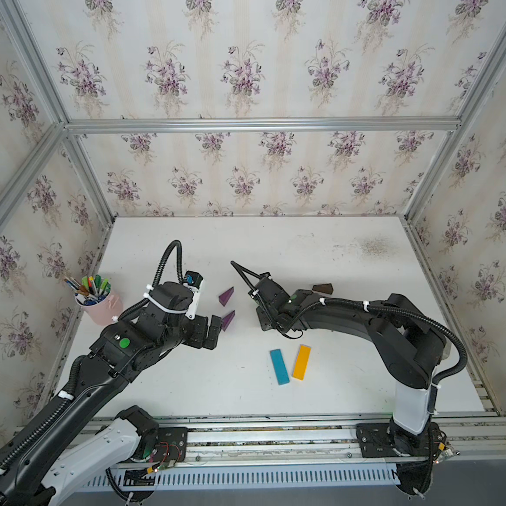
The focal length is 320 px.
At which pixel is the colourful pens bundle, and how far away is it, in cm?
(93, 290), 89.9 cm
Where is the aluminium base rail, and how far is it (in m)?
(296, 453), 0.738 m
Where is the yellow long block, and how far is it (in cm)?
(301, 363), 86.9 cm
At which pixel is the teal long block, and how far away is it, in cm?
(276, 356), 86.7 cm
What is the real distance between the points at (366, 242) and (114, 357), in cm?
94.1
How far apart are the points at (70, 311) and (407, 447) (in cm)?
98.3
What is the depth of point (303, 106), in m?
0.958
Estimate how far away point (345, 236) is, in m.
1.180
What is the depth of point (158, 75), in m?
0.880
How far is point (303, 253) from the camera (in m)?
1.120
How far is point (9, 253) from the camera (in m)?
0.767
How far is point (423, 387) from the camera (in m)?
0.495
